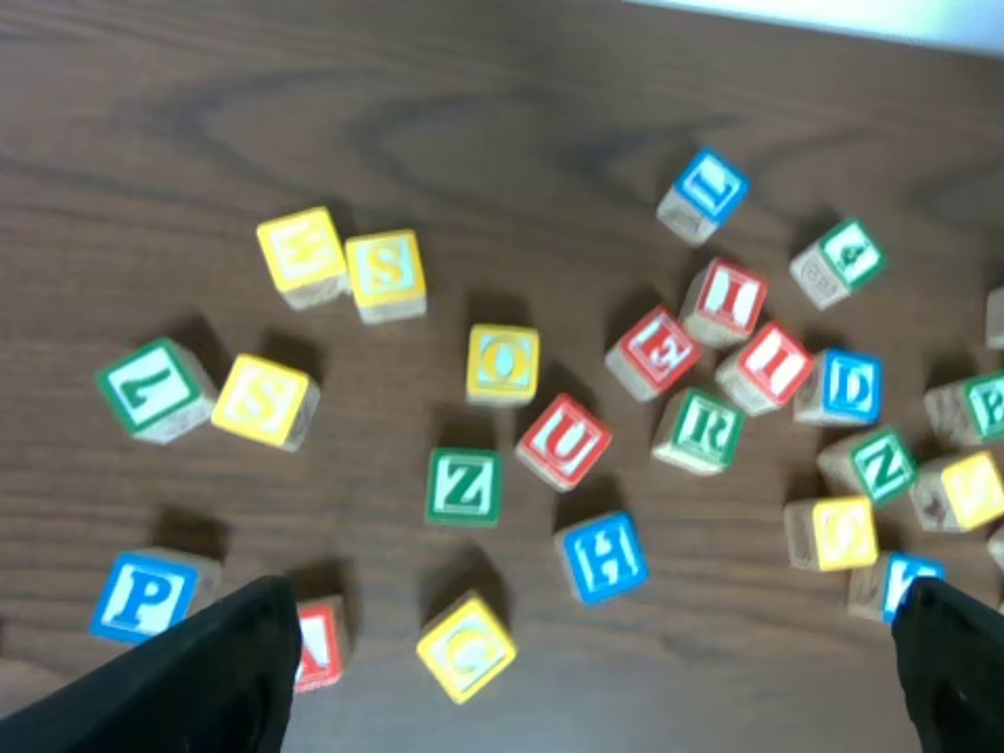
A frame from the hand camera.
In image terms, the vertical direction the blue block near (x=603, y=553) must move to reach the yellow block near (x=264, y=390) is up.
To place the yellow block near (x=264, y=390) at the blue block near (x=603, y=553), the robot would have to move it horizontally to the right in the image.
